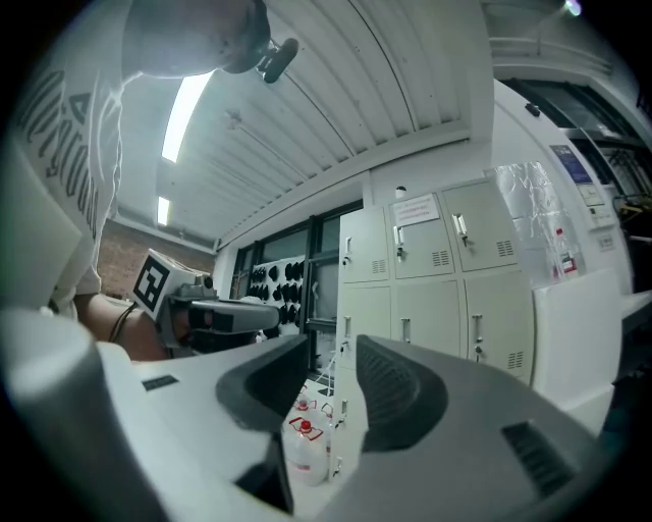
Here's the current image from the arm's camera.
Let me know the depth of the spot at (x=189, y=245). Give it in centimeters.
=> Around 337.1 cm.
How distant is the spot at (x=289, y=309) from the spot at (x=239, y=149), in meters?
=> Around 2.176 m.
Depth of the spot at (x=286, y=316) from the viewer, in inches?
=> Around 82.1 in.
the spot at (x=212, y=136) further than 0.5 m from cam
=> Yep.
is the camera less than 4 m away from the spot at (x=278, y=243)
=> Yep.
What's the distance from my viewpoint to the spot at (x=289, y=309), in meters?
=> Around 2.086 m.
